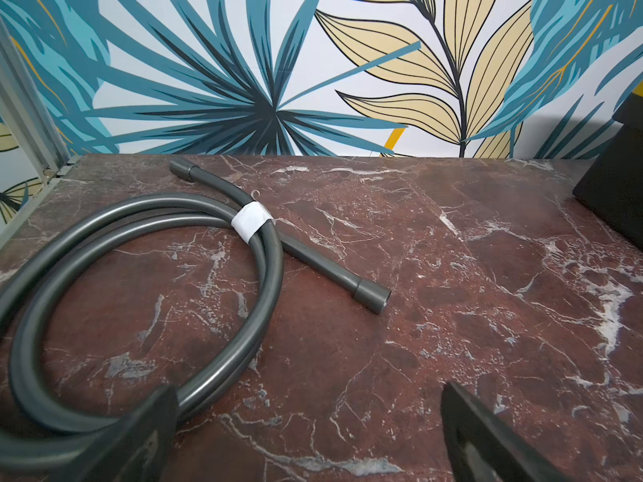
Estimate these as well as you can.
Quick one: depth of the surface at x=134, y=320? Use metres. 0.203 m
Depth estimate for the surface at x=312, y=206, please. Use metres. 0.335 m
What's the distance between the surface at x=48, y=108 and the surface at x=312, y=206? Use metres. 0.373 m
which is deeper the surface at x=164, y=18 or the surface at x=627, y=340 The surface at x=164, y=18
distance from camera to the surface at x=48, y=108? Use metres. 0.337 m
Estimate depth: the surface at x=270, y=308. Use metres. 0.194 m
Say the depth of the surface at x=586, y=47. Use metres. 0.447 m
